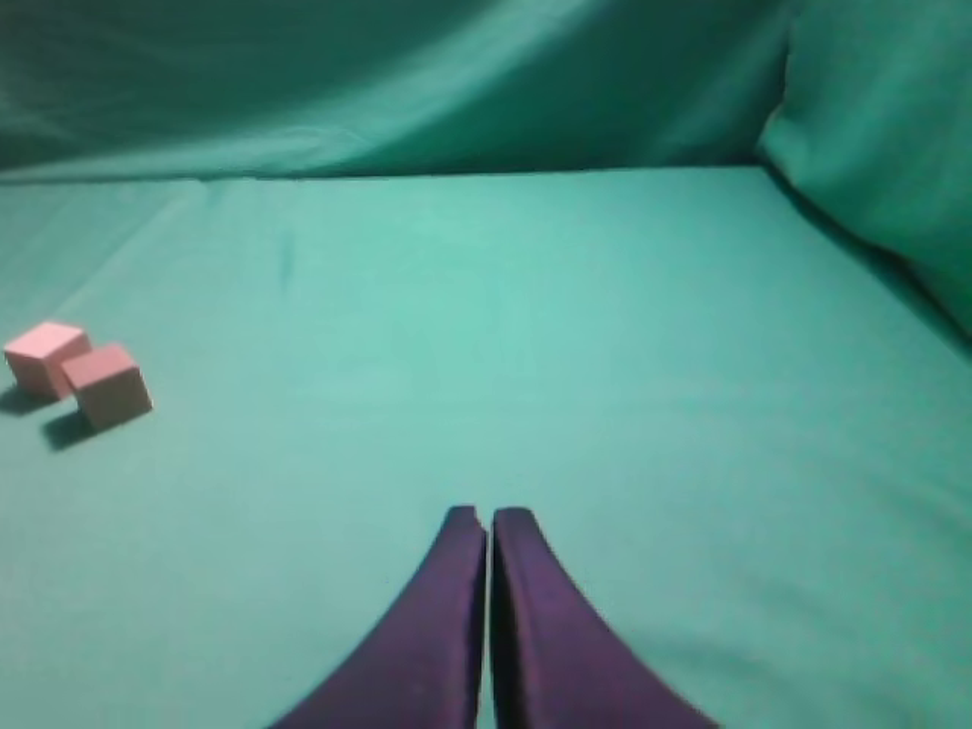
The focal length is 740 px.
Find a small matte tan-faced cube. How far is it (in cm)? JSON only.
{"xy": [35, 356], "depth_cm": 39.3}
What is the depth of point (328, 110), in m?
0.705
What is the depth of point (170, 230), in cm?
59.5
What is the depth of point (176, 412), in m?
0.386
